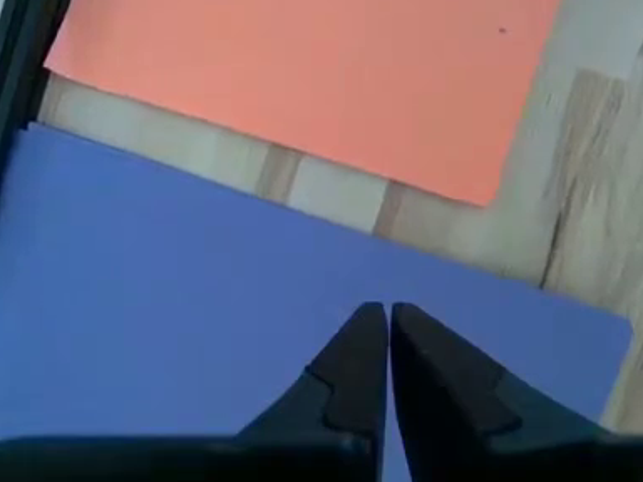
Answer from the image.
the top pink-red sheet near (347, 42) vertical alignment error from the gripper axis, hand camera	55 millimeters up.
the top pink-red sheet near (347, 42) approach depth from fingertips	178 millimeters.
side shift to align with the top pink-red sheet near (347, 42)	8 millimeters to the left.
the purple sheet near (164, 292) L-R distance from jaws	99 millimeters to the left.
